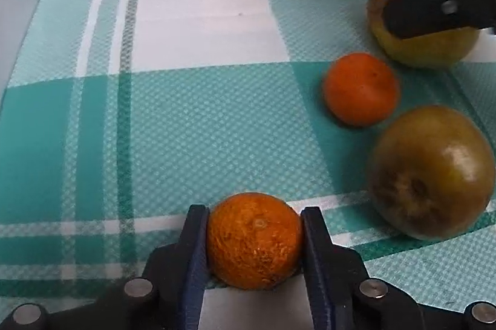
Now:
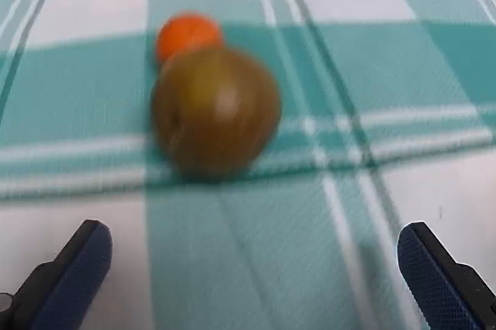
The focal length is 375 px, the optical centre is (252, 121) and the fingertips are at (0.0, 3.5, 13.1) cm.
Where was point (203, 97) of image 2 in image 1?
[454, 170]
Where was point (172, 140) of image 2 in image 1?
[410, 209]
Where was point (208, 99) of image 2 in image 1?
[459, 172]
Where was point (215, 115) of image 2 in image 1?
[467, 188]
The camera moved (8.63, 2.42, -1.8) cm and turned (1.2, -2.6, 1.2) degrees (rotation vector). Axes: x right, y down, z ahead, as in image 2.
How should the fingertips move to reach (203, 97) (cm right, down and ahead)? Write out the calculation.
Same point in image 1: (454, 170)
Lens distortion: too large to triangulate
Estimated depth ≈ 12.0 cm
Right of the camera = (x − centre x) × depth / focal length = (203 − 252) × 12.0 / 375 = -1.6 cm
Down from the camera = (y − centre y) × depth / focal length = (97 − 121) × 12.0 / 375 = -0.8 cm
From the fingertips = (right, down, depth) − fingertips = (-1.6, -0.8, 12.0) − (0.0, 3.5, 13.1) = (-1.6, -4.3, -1.1) cm
Is that point where the fingertips would close? no
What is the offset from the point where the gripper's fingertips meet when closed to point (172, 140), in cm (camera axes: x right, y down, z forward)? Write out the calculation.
Same point in image 1: (410, 209)
Lens distortion: large, but it has little effect on this depth
Without the rotation = (410, 209) rotated by (-1.2, 2.6, -1.2) degrees = (433, 216)
Shift in x = 433 − 172 = 261 px
Pixels from centre = 433 − 252 = 181 px
Depth = (focal length × move right − pixels from centre × move ahead) / shift = (375 × 8.63 − 181 × (-1.8)) / 261 = (3236.25 − (-325.8)) / 261 = 3562.05 / 261 = 13.6 cm
Right of the camera = (x − centre x) × depth / focal length = (172 − 252) × 13.6 / 375 = -2.9 cm
Down from the camera = (y − centre y) × depth / focal length = (140 − 121) × 13.6 / 375 = 0.7 cm
From the fingertips = (right, down, depth) − fingertips = (-2.9, 0.7, 13.6) − (0.0, 3.5, 13.1) = (-2.9, -2.8, 0.5) cm
Is that point where the fingertips would close? no
